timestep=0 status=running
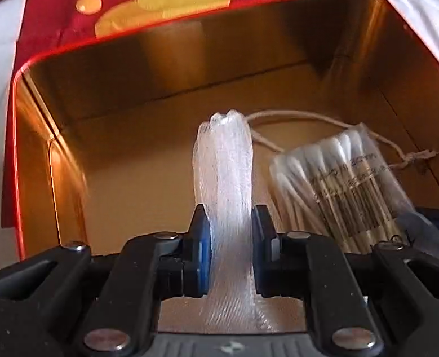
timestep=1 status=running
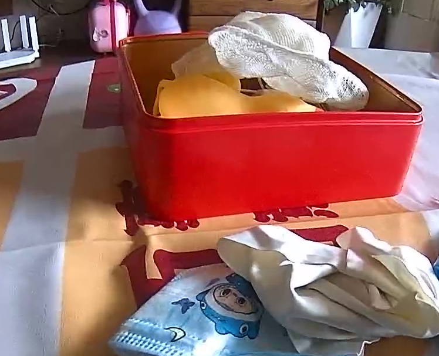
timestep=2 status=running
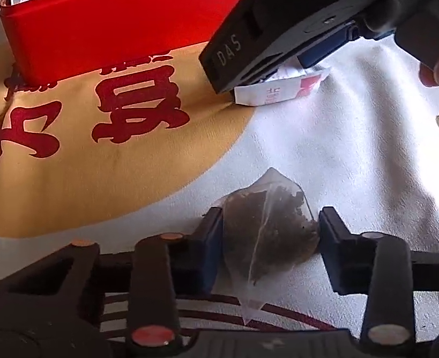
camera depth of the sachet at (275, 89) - 8.2 in
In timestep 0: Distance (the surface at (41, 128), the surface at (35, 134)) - 0.4 in
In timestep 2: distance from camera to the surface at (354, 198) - 6.8 in
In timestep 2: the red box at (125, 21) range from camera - 9.5 in
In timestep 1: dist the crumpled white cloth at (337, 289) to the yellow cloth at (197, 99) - 6.8 in
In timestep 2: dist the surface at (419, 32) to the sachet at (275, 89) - 4.1 in
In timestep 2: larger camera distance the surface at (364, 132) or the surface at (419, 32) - the surface at (364, 132)
